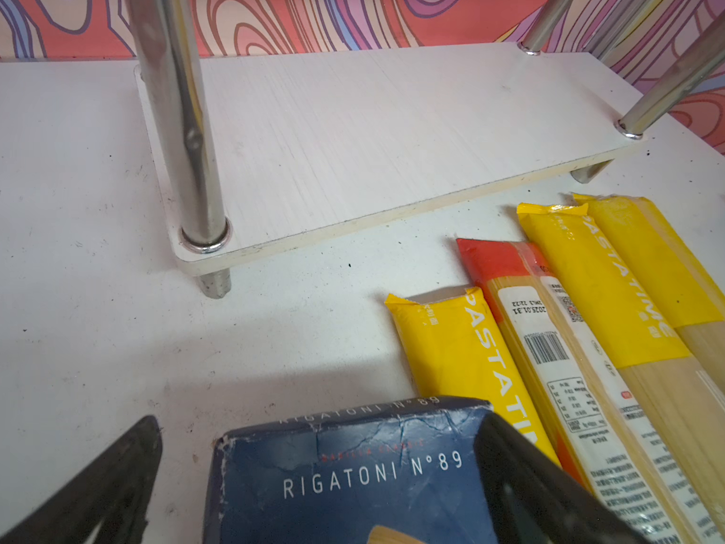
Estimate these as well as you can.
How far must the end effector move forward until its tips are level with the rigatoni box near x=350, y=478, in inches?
Looks like 0.9 in.
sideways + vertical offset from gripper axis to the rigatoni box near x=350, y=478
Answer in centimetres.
You'd move 1.6 cm to the right and 5.9 cm down.
